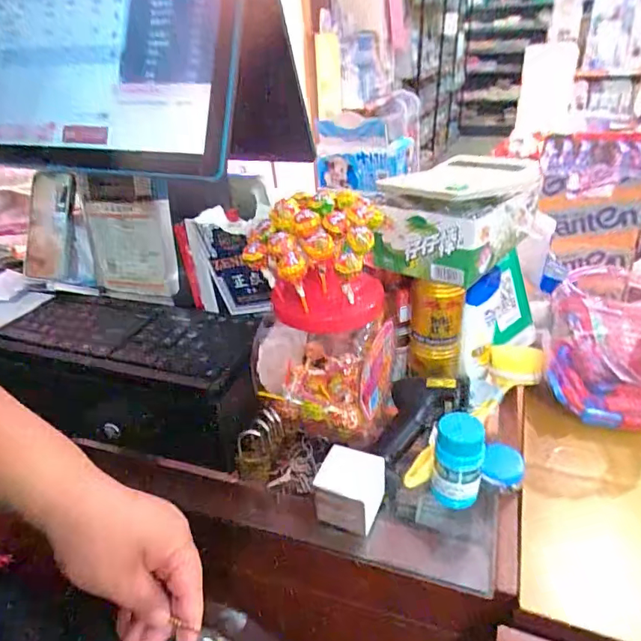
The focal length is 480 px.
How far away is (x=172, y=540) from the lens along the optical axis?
345mm

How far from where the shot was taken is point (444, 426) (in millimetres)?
464

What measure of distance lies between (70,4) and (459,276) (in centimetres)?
52.2

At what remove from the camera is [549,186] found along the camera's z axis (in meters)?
2.156

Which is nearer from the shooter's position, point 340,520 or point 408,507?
point 340,520

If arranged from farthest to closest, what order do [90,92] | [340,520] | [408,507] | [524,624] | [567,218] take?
[567,218] → [408,507] → [90,92] → [340,520] → [524,624]

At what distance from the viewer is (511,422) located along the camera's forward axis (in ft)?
1.921

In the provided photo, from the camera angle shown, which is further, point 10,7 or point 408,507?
point 408,507

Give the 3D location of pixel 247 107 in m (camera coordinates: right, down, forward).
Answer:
(-0.091, -0.265, 0.601)

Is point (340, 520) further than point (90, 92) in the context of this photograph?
No

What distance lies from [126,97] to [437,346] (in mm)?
443

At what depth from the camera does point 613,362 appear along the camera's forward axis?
0.588 meters

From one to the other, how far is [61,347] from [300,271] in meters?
0.312

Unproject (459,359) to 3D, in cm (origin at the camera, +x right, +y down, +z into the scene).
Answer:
(18.1, 5.1, 63.1)

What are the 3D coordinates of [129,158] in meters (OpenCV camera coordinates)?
(-0.203, -0.172, 0.512)

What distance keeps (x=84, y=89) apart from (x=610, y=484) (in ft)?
2.293

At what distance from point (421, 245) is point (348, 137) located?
0.316m

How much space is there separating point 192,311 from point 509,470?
40.8 centimetres

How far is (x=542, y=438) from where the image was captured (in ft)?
1.856

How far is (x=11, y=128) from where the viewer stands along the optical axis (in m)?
0.558

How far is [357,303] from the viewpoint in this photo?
0.493m

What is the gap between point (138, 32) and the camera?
0.506m

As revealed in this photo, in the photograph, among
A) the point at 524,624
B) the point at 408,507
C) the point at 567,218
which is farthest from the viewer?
the point at 567,218
